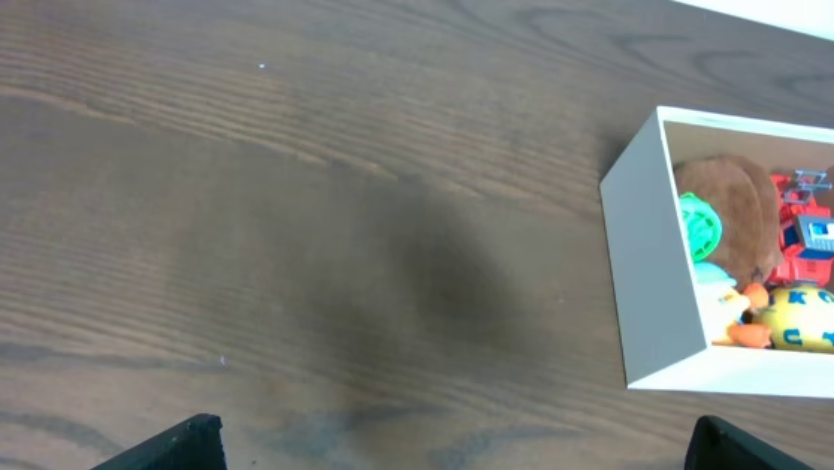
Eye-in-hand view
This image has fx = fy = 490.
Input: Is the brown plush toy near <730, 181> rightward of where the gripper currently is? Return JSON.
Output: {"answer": true}
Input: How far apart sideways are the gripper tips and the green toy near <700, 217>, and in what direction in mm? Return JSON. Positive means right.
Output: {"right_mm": 179}
